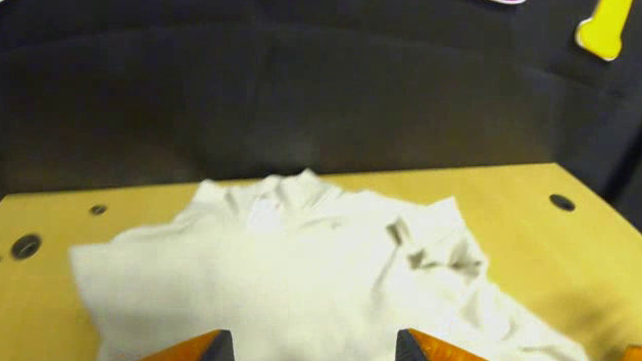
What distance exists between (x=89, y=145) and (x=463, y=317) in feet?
1.479

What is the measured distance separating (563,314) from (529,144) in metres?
0.339

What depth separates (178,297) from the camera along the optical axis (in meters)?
0.233

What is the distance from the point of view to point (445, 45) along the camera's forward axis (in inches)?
12.18

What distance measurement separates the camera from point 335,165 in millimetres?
435

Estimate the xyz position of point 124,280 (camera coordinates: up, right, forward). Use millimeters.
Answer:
(-98, -172, 235)

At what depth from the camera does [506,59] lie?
0.332 m

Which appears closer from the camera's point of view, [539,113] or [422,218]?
[422,218]

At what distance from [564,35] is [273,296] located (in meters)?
0.496

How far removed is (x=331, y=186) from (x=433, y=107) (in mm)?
171

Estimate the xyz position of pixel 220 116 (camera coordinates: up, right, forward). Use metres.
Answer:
(0.080, -0.109, 0.338)

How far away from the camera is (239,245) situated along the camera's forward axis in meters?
0.276

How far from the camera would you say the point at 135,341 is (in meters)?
0.193

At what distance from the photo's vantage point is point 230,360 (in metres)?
0.123

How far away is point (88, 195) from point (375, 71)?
423 mm

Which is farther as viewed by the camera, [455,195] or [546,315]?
[455,195]

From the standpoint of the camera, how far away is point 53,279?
0.820 ft

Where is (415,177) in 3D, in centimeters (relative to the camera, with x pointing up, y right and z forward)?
(0.5, 13.9, 46.2)

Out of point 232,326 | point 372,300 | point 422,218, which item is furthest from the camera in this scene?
point 422,218

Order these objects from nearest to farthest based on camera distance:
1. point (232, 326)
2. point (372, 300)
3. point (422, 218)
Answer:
point (232, 326), point (372, 300), point (422, 218)

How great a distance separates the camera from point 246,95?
1.059 feet

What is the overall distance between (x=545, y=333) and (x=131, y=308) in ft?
1.193

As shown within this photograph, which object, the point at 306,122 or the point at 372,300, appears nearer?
the point at 372,300
